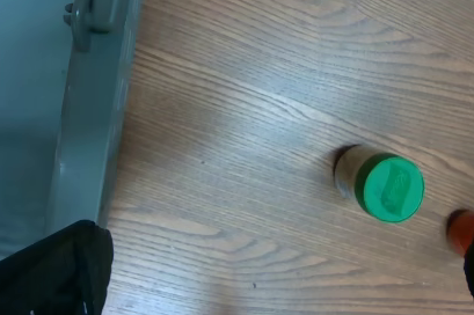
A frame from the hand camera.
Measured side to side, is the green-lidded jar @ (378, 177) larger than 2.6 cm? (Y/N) Y
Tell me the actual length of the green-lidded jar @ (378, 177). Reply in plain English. around 9.8 cm
